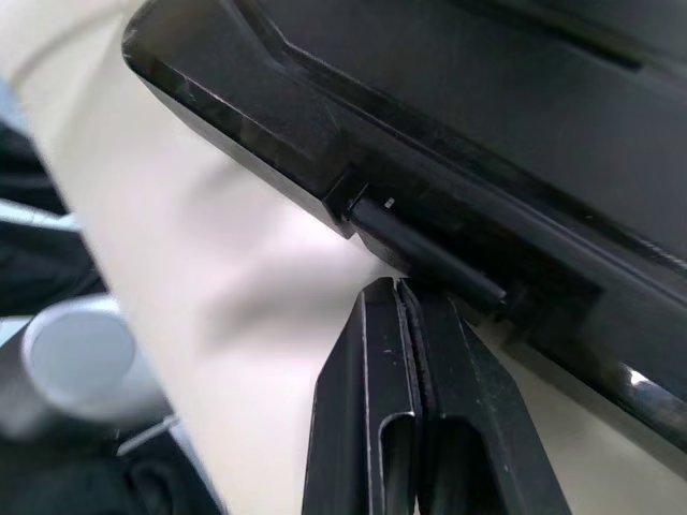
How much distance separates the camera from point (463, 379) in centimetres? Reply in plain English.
Point (463, 379) sits 6.2cm from the camera.
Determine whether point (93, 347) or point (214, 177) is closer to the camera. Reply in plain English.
Between point (93, 347) and point (214, 177), the one closer to the camera is point (214, 177).
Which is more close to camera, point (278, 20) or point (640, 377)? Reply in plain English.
Comparing point (278, 20) and point (640, 377), the smaller distance from the camera belongs to point (640, 377).
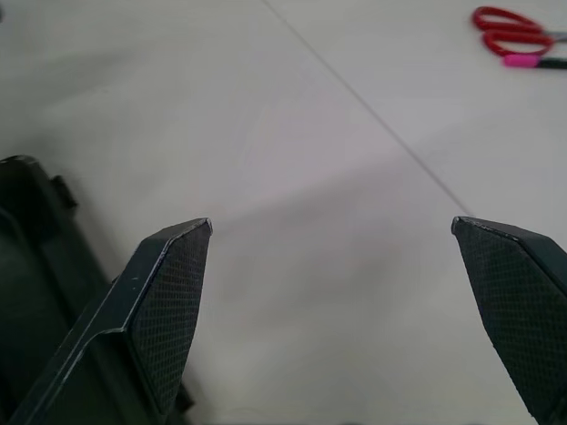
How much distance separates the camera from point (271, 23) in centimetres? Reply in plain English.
Point (271, 23) sits 37.6cm from the camera.
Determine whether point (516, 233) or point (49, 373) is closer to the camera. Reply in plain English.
Between point (516, 233) and point (49, 373), the one closer to the camera is point (49, 373).
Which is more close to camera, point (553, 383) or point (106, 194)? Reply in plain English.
Comparing point (553, 383) and point (106, 194), the smaller distance from the camera belongs to point (553, 383).
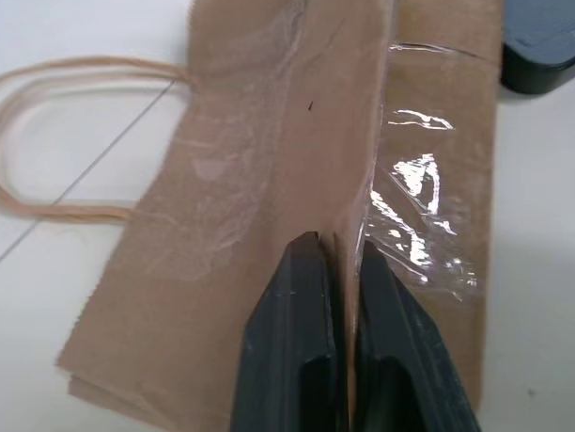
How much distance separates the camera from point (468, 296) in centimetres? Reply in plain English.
Point (468, 296) sits 10.3cm from the camera.
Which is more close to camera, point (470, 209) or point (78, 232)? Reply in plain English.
Comparing point (470, 209) and point (78, 232), the smaller distance from the camera belongs to point (470, 209).
